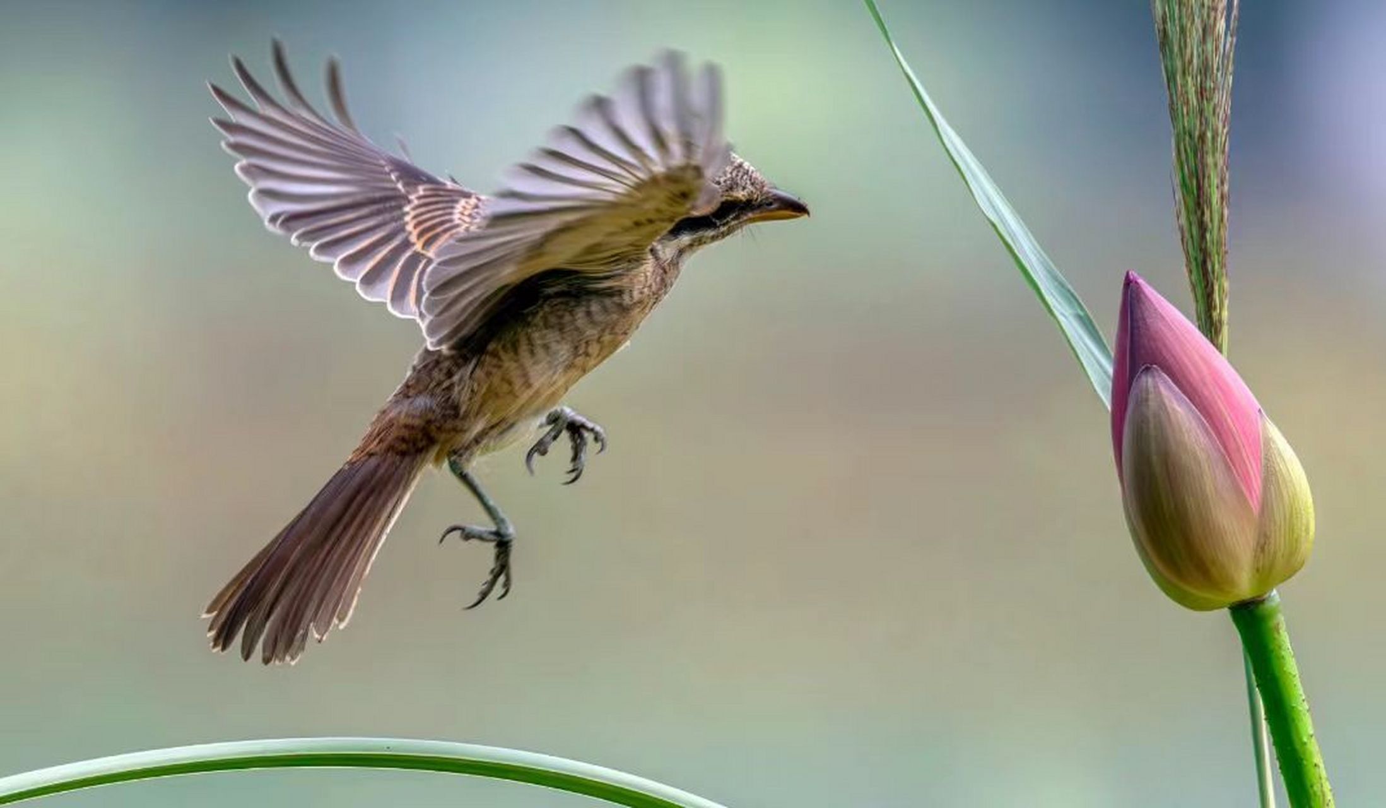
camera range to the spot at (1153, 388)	0.649 m
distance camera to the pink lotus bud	0.646 m
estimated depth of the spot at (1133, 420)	0.649 m
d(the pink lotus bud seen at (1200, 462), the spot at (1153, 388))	0.023 m
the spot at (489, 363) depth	0.955 m
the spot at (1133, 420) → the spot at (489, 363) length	0.362 m
